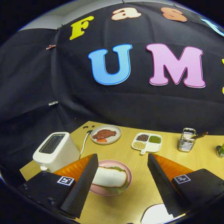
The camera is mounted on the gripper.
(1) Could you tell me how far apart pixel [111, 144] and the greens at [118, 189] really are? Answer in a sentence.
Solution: Measured in 3D, the distance from pixel [111, 144] to the greens at [118, 189] is 313 mm.
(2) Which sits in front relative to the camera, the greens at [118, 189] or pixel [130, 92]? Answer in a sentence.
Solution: Of pixel [130, 92] and the greens at [118, 189], the one nearer the lens is the greens at [118, 189].
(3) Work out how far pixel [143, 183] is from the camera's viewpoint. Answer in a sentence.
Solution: The z-distance from the camera to pixel [143, 183] is 274 mm.
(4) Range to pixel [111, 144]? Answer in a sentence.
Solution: Pixel [111, 144] is at a depth of 545 mm.
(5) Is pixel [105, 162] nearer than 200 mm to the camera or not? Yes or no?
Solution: No
